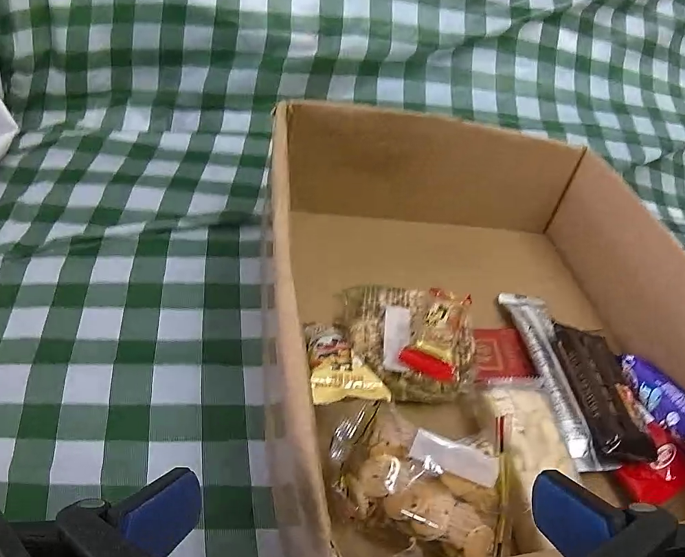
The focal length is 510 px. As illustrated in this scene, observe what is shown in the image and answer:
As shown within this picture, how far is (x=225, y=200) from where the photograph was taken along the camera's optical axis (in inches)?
18.69

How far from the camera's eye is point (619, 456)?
26.2cm

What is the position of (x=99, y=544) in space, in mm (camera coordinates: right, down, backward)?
(-41, 42, -69)

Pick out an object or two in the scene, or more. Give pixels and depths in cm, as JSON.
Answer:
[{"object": "green-and-white checked cloth", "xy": [108, 167], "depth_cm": 48.7}, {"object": "red-and-gold label", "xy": [430, 360], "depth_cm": 27.7}]

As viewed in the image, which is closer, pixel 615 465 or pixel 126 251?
pixel 615 465

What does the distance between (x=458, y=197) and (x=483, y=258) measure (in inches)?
2.31

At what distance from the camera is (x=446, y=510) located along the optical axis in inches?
8.28

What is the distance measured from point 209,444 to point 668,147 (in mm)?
698

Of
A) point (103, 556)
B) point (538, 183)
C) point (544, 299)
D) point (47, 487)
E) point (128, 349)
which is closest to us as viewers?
point (103, 556)

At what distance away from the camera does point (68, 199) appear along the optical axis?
0.44 metres

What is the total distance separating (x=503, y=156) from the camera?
0.42 m

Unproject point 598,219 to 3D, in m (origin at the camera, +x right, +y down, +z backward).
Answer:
(0.222, -0.058, -0.409)

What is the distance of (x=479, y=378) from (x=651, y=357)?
15.4cm

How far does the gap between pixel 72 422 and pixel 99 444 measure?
25 mm

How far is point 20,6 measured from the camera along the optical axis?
17.64 inches

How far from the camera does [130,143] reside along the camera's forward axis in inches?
20.64

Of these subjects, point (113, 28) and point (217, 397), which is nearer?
point (217, 397)

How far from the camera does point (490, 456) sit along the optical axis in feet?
0.79
